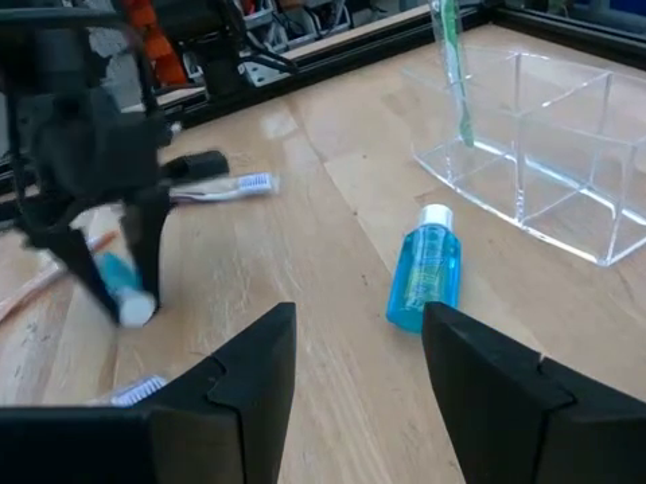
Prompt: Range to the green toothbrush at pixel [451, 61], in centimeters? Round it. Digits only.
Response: 33

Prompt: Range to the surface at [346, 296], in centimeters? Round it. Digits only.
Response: 27

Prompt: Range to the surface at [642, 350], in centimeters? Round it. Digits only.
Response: 20

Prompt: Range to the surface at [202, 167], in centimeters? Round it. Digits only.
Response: 31

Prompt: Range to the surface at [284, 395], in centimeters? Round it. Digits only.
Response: 9

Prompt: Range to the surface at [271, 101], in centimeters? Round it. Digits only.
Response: 57

